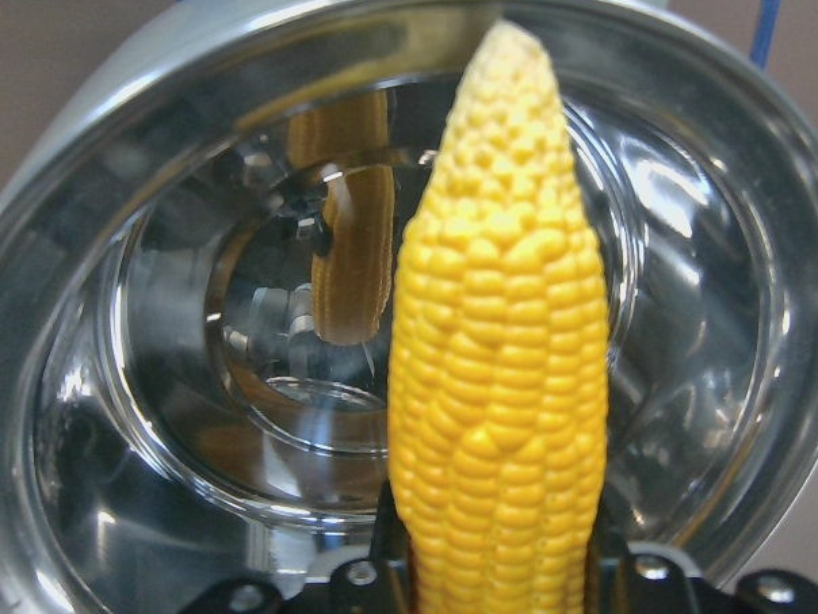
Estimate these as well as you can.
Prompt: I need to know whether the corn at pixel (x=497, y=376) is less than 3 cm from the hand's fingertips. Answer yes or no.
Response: no

